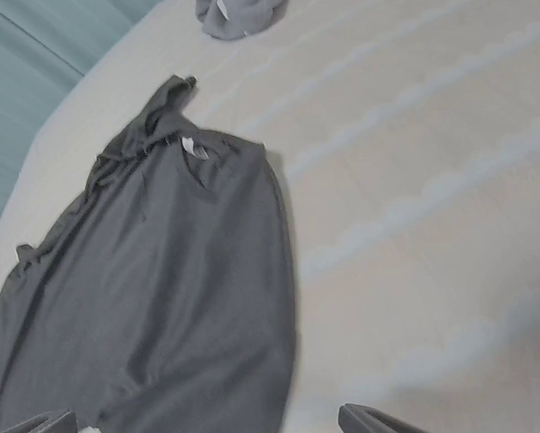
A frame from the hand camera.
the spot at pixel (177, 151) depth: 29.5 cm
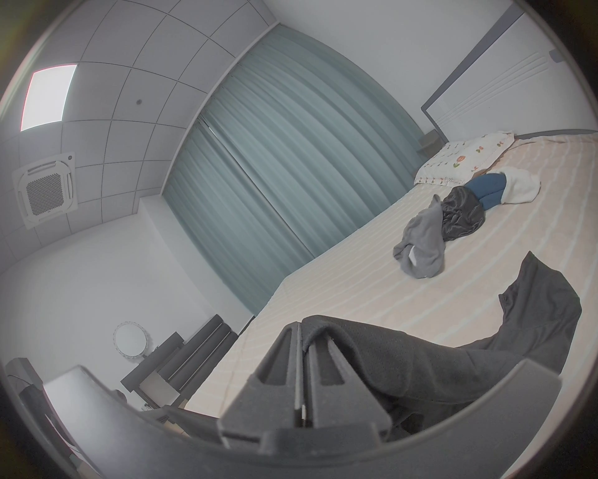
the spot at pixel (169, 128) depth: 153.1 cm
